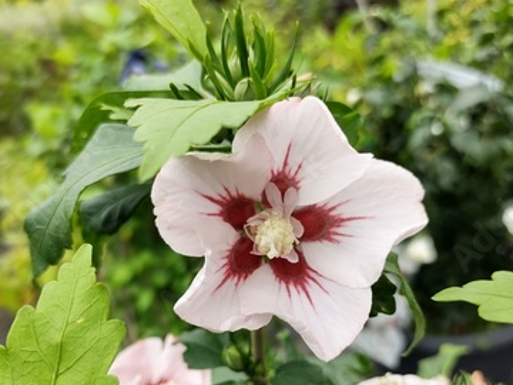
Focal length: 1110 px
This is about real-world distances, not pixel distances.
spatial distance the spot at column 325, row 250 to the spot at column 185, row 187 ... 5.6 cm
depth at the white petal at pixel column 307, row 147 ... 37.1 cm
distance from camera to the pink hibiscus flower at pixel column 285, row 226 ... 38.7 cm
